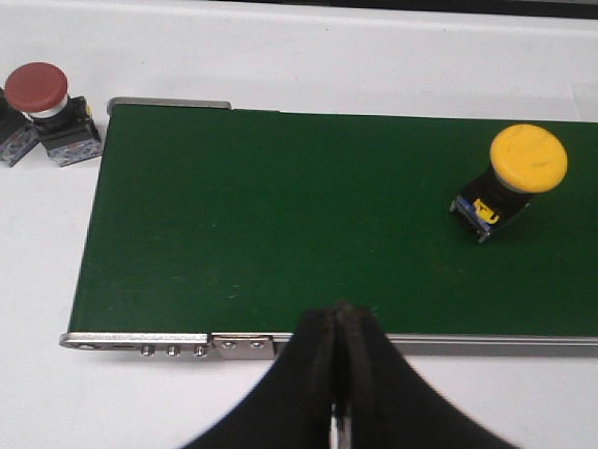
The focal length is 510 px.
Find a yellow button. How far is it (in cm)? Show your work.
Pixel: (529, 156)
Opposite edges: (529, 124), (529, 192)
Size in the image = 192 − 124 = 68 px
Physical size ≈ 3.5 cm
Depth = focal length × physical size ÷ size in the image = 510 × 3.5 ÷ 68 = 26.2 cm
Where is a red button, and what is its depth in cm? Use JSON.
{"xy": [35, 87], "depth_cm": 33.0}
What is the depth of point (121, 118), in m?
0.33
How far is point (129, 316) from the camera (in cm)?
28.0
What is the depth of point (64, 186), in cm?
38.4
